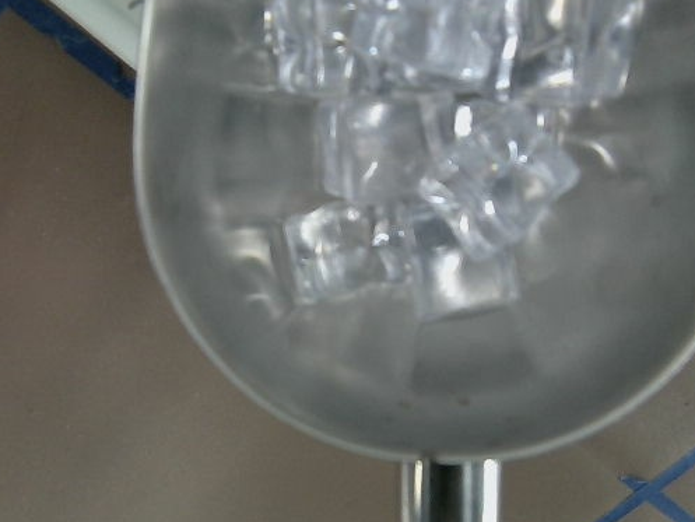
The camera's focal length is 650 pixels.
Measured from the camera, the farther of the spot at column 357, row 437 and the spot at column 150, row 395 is the spot at column 150, row 395.
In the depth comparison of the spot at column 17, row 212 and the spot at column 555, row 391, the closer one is the spot at column 555, row 391.
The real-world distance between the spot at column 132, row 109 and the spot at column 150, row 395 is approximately 14 cm.
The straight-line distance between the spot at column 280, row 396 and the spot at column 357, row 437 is 2 cm.
